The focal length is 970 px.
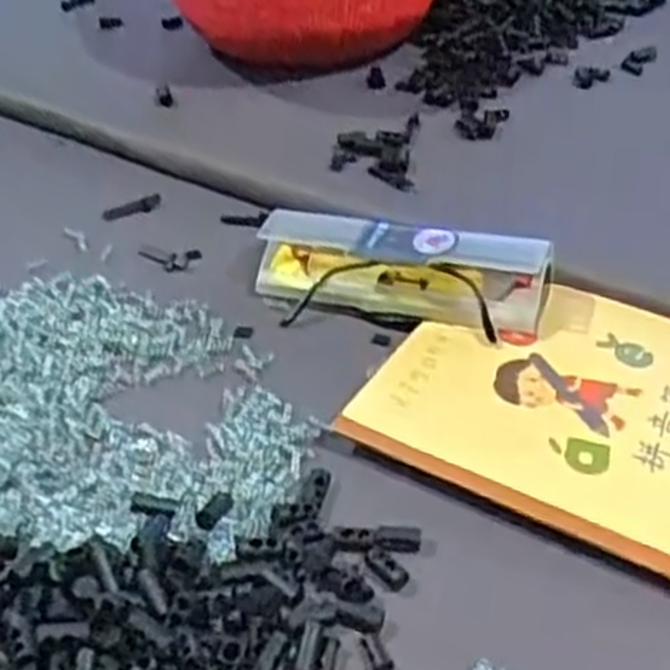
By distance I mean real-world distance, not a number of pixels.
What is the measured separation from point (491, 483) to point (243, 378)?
14.0 centimetres

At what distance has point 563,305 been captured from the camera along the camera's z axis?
502 mm

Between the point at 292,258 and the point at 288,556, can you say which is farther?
the point at 292,258

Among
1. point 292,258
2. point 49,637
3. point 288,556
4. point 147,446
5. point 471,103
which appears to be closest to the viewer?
point 49,637

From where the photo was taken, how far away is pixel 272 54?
0.670 metres

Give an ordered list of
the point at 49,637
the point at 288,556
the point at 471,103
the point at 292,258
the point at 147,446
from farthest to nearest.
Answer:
1. the point at 471,103
2. the point at 292,258
3. the point at 147,446
4. the point at 288,556
5. the point at 49,637

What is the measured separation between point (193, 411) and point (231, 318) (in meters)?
0.069

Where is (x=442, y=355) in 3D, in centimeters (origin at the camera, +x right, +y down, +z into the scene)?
(5.2, 1.0, 47.3)

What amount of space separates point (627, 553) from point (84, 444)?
0.244m

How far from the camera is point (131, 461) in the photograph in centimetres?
44.6

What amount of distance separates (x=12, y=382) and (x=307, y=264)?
16.4cm

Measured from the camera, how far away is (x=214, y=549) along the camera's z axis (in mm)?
397

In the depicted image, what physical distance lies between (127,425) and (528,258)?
21.4 cm

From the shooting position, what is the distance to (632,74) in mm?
687

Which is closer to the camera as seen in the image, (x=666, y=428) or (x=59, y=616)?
(x=59, y=616)

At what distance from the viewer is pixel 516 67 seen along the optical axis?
0.685 m

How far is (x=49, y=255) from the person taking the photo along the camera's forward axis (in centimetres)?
58.5

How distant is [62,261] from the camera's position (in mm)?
574

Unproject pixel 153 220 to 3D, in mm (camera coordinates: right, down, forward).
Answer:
(-109, -69, 590)

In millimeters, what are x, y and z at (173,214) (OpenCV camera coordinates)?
(-98, -73, 597)

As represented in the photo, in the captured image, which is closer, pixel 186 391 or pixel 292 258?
pixel 186 391

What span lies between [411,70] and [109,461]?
0.393 meters

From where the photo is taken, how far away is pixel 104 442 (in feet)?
1.491
